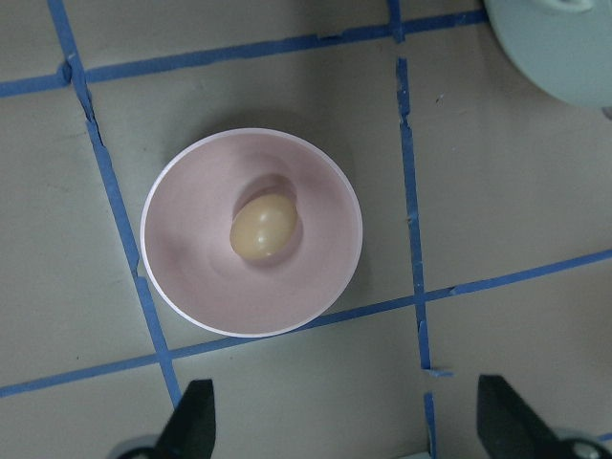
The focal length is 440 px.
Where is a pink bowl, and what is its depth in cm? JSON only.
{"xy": [234, 296], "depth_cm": 35.3}
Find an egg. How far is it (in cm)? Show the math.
Location: (264, 224)
Opposite edges: (242, 257), (283, 196)
Size in pixels = sqrt((283 - 242)^2 + (257 - 196)^2) = 73 px
Real size ≈ 5.6 cm
Distance from the camera = focal length * real size / size in pixels = 440 * 5.6 / 73 = 33.8 cm
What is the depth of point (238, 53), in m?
0.326
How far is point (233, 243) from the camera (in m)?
0.337
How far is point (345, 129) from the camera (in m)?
0.358
